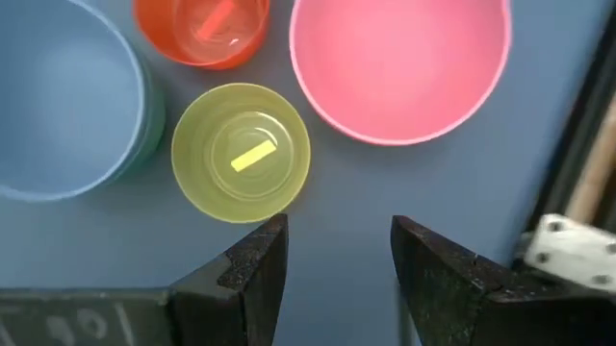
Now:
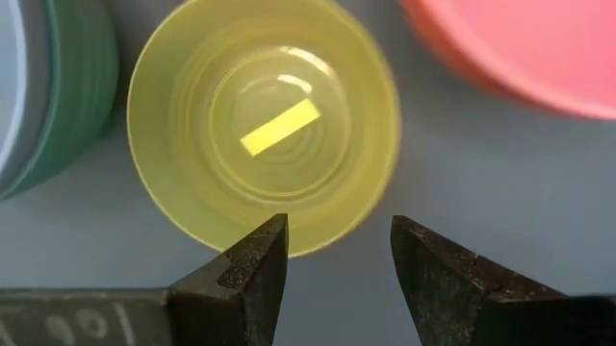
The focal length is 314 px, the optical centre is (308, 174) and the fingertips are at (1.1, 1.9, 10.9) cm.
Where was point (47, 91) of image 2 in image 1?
[143, 134]
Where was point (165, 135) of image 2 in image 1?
[189, 156]
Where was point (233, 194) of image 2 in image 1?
[223, 194]
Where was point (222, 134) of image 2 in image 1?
[219, 158]
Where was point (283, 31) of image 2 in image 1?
[256, 103]
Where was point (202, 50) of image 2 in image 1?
[213, 113]
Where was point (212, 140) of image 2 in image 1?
[212, 162]
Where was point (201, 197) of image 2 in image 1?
[206, 193]
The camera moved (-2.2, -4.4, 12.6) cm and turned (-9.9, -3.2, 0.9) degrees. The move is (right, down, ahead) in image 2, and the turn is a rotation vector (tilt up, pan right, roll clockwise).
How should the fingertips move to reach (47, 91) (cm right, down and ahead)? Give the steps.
Same point in image 1: (143, 134)
Lens distortion: small
Corrected for the turn = (143, 134) rotated by (9.9, 3.2, -0.9) degrees = (158, 82)
Parallax in x = 158 - 47 = 111 px
Pixels from centre = 158 - 308 = -150 px
Depth = (focal length * move right - pixels from centre * move ahead) / parallax = (314 * (-2.2) - (-150) * 12.6) / 111 = (-690.8 - (-1890)) / 111 = 1199.2 / 111 = 10.8 cm
Right of the camera = (x - centre x) * depth / focal length = (47 - 308) * 10.8 / 314 = -9.0 cm
Down from the camera = (y - centre y) * depth / focal length = (91 - 174) * 10.8 / 314 = -2.9 cm
Offset = (right, down, depth) - fingertips = (-9.0, -2.9, 10.8) - (1.1, 1.9, 10.9) = (-10.1, -4.8, -0.1) cm
If I closed now, would that point be between the fingertips? no
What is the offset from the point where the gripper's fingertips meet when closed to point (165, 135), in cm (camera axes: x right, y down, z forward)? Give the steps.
Same point in image 1: (189, 156)
Lens distortion: small
Corrected for the turn = (189, 156) rotated by (9.9, 3.2, -0.9) degrees = (205, 103)
Parallax in x = 205 - 165 = 40 px
Pixels from centre = 205 - 308 = -103 px
Depth = (focal length * move right - pixels from centre * move ahead) / parallax = (314 * (-2.2) - (-103) * 12.6) / 40 = (-690.8 - (-1297.8)) / 40 = 607 / 40 = 15.2 cm
Right of the camera = (x - centre x) * depth / focal length = (165 - 308) * 15.2 / 314 = -6.9 cm
Down from the camera = (y - centre y) * depth / focal length = (135 - 174) * 15.2 / 314 = -1.9 cm
Offset = (right, down, depth) - fingertips = (-6.9, -1.9, 15.2) - (1.1, 1.9, 10.9) = (-8.0, -3.8, 4.3) cm
If I closed now, would that point be between the fingertips? no
